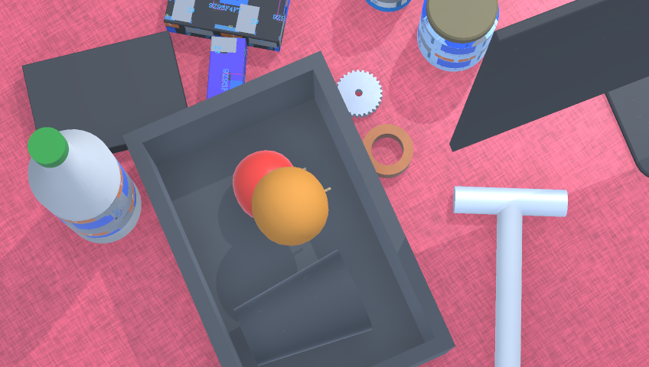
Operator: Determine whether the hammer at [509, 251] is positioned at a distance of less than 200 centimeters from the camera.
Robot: yes
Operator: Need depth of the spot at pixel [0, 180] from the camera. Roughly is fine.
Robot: around 148 centimeters
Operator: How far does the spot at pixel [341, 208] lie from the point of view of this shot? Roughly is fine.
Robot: around 147 centimeters
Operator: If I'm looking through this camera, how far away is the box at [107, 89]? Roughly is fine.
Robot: around 146 centimeters
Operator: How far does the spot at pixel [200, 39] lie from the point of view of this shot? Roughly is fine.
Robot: around 150 centimeters
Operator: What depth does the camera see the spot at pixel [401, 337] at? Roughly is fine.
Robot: around 144 centimeters
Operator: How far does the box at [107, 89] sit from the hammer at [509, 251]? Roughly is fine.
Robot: around 43 centimeters
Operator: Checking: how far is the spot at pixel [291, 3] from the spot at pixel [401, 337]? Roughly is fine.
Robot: around 36 centimeters
